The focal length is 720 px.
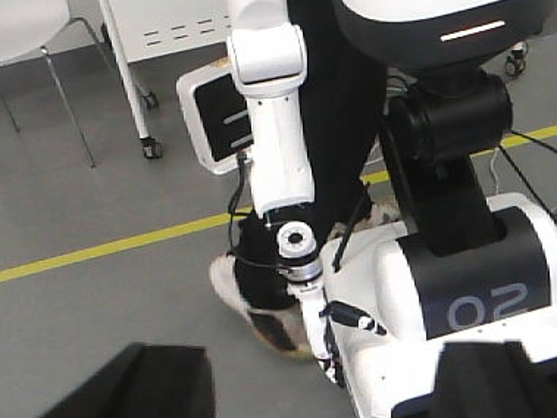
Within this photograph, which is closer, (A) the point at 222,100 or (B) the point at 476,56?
(B) the point at 476,56

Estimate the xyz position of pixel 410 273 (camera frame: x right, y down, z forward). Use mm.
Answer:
(211, 102, 1144)

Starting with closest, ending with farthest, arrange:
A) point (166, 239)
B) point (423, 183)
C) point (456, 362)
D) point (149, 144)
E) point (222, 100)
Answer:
point (456, 362) < point (423, 183) < point (166, 239) < point (222, 100) < point (149, 144)

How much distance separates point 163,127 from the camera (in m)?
2.93

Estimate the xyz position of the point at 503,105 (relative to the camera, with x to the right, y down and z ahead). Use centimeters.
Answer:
(31.2, -14.4, 99.0)

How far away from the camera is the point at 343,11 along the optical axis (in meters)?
0.92

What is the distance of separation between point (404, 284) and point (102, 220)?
1480mm

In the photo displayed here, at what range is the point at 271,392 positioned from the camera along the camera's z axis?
158.6cm

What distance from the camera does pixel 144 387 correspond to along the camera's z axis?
0.367 feet

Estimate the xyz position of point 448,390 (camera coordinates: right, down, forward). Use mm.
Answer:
(26, 28, 110)

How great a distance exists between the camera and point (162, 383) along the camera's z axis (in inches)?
4.50

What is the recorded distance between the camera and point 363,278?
4.360ft

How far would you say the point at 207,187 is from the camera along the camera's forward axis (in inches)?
96.51

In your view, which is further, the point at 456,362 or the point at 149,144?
the point at 149,144

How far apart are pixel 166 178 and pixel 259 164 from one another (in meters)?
1.60

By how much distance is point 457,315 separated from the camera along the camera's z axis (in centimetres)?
115.3

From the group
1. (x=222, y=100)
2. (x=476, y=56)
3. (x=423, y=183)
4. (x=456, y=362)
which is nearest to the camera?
(x=456, y=362)

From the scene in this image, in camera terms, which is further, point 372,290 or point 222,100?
point 222,100

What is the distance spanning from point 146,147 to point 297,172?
5.726 feet

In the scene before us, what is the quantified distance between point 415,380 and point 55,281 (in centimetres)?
133.2

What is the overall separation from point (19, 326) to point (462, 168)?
52.08 inches

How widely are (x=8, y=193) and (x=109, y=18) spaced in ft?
2.43

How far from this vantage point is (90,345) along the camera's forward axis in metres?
1.86
